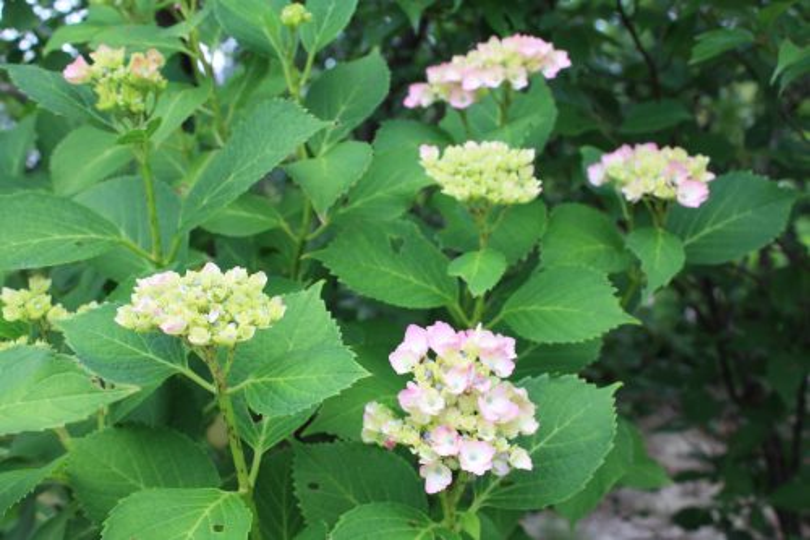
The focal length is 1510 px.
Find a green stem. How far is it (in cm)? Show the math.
Pixel: (151, 203)
Opposite edges: (143, 145), (159, 263)
Size in pixels = √((159 − 143)² + (263 − 145)²) = 119 px
Physical size ≈ 9.7 cm
Depth = focal length × physical size ÷ size in pixels = 1510 × 9.7 ÷ 119 = 123.1 cm
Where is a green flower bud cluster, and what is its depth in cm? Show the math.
Pixel: (203, 305)
Opposite edges: (119, 308), (284, 305)
Size in pixels = √((284 − 119)² + (308 − 305)²) = 165 px
Physical size ≈ 11.1 cm
Depth = focal length × physical size ÷ size in pixels = 1510 × 11.1 ÷ 165 = 101.6 cm
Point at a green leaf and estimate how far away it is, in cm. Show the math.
Pixel: (135, 466)
Opposite edges: (68, 474), (208, 458)
Size in pixels = √((208 − 68)² + (474 − 458)²) = 141 px
Physical size ≈ 10.3 cm
Depth = focal length × physical size ÷ size in pixels = 1510 × 10.3 ÷ 141 = 110.3 cm
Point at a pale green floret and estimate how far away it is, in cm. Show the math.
Pixel: (483, 172)
Opposite edges: (422, 162), (540, 182)
Size in pixels = √((540 − 422)² + (182 − 162)²) = 120 px
Physical size ≈ 9.8 cm
Depth = focal length × physical size ÷ size in pixels = 1510 × 9.8 ÷ 120 = 123.3 cm
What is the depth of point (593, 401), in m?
1.109
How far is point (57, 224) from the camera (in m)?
1.194
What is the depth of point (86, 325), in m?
1.044
